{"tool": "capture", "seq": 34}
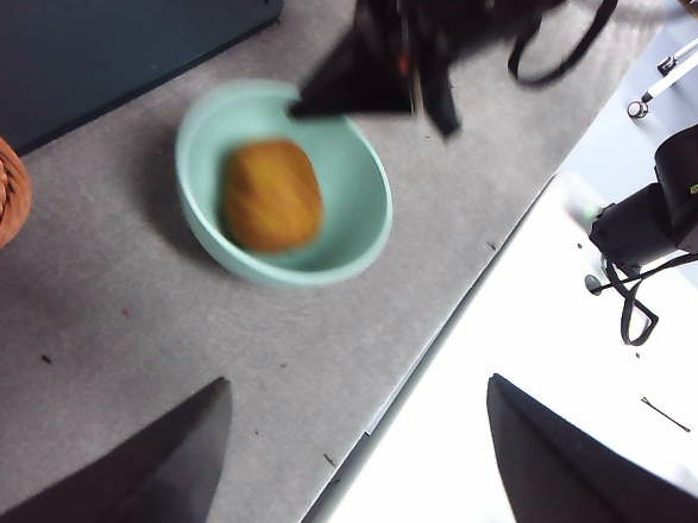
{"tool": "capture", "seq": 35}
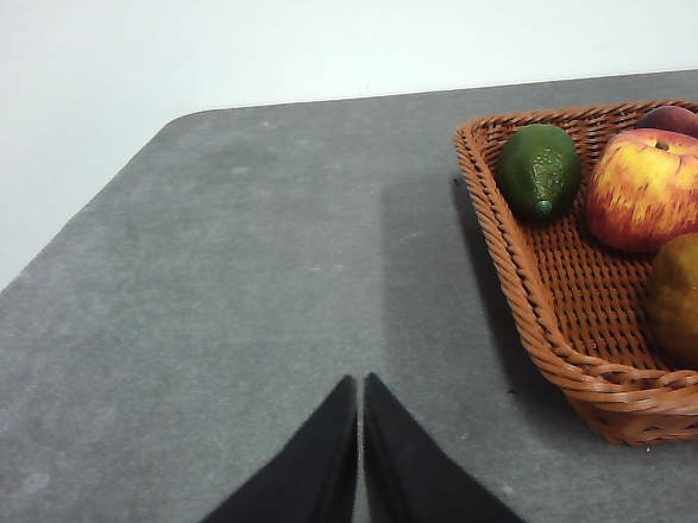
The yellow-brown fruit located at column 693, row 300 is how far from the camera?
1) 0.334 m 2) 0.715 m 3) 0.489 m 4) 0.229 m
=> 4)
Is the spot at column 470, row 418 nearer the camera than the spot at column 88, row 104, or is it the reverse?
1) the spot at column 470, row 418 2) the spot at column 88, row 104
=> 1)
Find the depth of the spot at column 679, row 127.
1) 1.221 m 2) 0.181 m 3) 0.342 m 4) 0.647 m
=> 3)
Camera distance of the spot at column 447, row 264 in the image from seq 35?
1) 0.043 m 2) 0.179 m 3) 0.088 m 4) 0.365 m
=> 4)
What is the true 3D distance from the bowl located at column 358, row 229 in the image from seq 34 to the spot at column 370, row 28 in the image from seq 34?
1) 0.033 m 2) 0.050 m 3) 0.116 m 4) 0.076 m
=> 3)
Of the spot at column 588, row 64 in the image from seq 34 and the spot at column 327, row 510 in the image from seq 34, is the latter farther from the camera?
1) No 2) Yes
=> 1)
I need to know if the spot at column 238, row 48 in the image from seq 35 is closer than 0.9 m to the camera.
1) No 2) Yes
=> 2)
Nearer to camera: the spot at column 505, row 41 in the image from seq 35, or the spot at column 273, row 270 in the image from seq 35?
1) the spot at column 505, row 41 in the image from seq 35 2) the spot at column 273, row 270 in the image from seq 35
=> 2)
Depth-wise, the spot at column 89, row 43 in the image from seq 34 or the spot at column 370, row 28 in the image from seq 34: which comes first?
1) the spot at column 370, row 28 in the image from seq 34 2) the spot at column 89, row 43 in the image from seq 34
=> 1)
